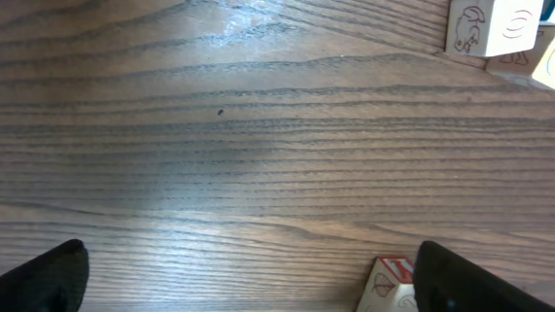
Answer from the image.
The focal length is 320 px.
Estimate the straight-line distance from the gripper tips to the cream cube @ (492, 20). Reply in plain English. roughly 17.5cm
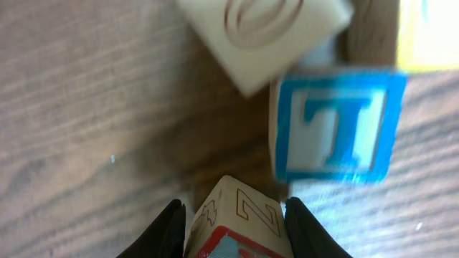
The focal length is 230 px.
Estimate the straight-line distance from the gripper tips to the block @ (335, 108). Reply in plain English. roughly 6.1cm
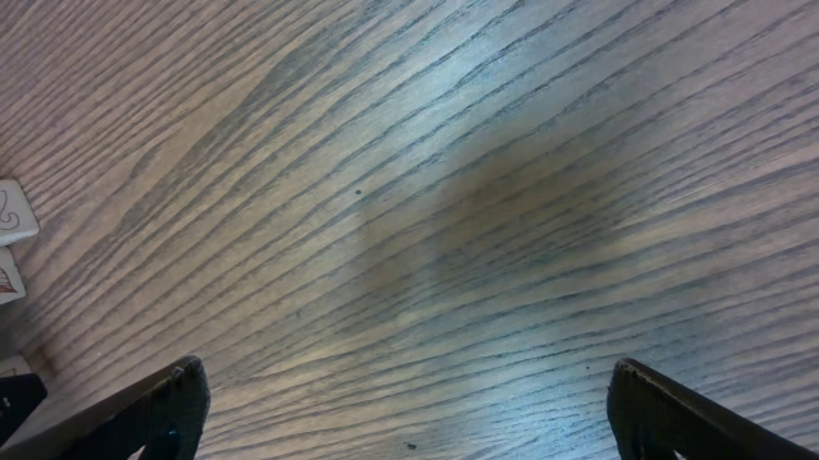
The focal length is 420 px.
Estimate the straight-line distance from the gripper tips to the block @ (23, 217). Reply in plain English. roughly 23.4cm
